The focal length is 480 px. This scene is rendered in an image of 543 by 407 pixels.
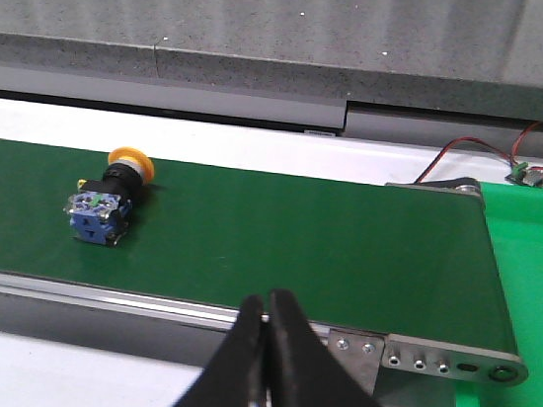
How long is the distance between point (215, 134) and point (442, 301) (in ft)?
1.185

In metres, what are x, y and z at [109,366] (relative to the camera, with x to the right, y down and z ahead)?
(-0.116, 0.117, 0.350)

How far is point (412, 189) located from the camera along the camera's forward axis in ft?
1.327

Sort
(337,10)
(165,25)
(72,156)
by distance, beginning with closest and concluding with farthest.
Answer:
(72,156), (165,25), (337,10)

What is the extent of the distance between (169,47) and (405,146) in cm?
30.0

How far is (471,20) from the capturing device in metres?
0.662

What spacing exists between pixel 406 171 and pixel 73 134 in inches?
15.59

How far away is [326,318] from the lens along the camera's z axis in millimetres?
305

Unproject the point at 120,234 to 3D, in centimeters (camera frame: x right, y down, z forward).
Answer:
(-11.0, 2.3, 35.3)

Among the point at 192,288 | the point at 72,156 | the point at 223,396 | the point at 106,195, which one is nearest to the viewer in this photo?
the point at 223,396

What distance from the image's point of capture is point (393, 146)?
583 mm

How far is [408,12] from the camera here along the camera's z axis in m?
0.682

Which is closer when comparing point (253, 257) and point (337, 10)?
point (253, 257)

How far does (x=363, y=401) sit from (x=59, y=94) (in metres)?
0.648

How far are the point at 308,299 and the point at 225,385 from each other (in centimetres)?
24.5

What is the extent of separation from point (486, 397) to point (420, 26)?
474 millimetres

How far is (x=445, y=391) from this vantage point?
13.46 inches

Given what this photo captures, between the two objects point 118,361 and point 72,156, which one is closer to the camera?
point 118,361

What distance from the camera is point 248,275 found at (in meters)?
0.330

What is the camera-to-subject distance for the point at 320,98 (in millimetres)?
574

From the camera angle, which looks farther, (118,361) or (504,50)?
(504,50)

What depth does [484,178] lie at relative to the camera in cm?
53.5

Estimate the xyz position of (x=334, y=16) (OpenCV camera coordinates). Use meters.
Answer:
(0.085, -0.254, 0.662)
